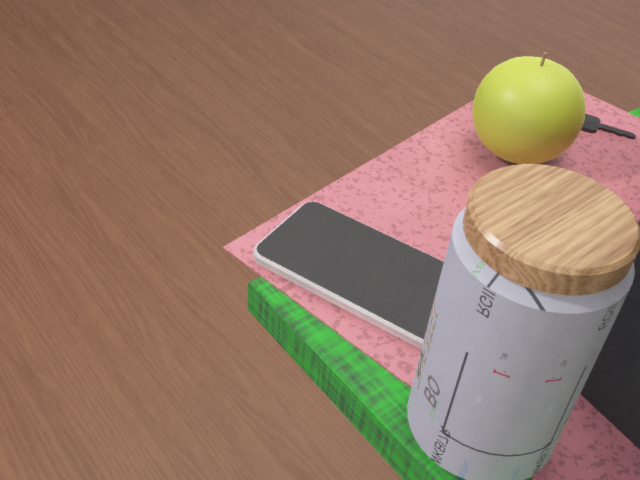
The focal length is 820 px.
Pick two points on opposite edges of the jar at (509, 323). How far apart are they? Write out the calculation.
True size ≈ 16.0 cm
Endpoints: (442, 466), (580, 174)
Size in the image = √((580 − 442)² + (466 − 174)²) = 323 px
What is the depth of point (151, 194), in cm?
168.8
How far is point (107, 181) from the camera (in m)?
1.71
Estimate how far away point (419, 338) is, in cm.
47.6
